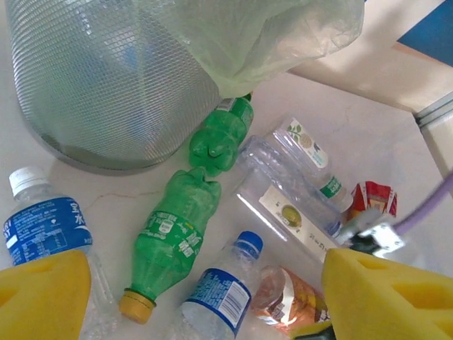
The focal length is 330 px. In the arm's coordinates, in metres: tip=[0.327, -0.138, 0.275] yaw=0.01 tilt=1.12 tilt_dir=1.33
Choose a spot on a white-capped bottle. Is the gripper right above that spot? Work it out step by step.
White-capped bottle: pixel (45, 228)
Going straight down, the gripper lands at: (73, 337)
Offset right in the image ≈ -0.044 m
Offset up in the image ≈ 0.069 m
Image right, in the arm's axes = (cos(yaw), sin(yaw)) = (cos(0.01), sin(0.01)) = (1.000, 0.010)
Image up, in the arm's axes = (-sin(yaw), cos(yaw)) = (-0.010, 1.000)
Move = offset right * image right + offset up * image up = -0.044 * (1.000, 0.010) + 0.069 * (-0.010, 1.000) = (-0.045, 0.069) m
Target = tip + move = (0.327, -0.138) + (-0.045, 0.069) = (0.282, -0.069) m
Distance to move = sqrt((-0.045)^2 + 0.069^2) = 0.082 m
Lined up (within 0.02 m)? 0.082 >= 0.02, so no
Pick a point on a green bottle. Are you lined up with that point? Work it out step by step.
Green bottle: pixel (175, 232)
Going straight down, the gripper lands at: (73, 337)
Offset right in the image ≈ 0.067 m
Offset up in the image ≈ 0.083 m
Image right, in the arm's axes = (cos(yaw), sin(yaw)) = (cos(0.01), sin(0.01)) = (1.000, 0.010)
Image up, in the arm's axes = (-sin(yaw), cos(yaw)) = (-0.010, 1.000)
Move = offset right * image right + offset up * image up = 0.067 * (1.000, 0.010) + 0.083 * (-0.010, 1.000) = (0.066, 0.084) m
Target = tip + move = (0.327, -0.138) + (0.066, 0.084) = (0.393, -0.054) m
Distance to move = sqrt(0.066^2 + 0.084^2) = 0.107 m
Lined up (within 0.02 m)? 0.107 >= 0.02, so no
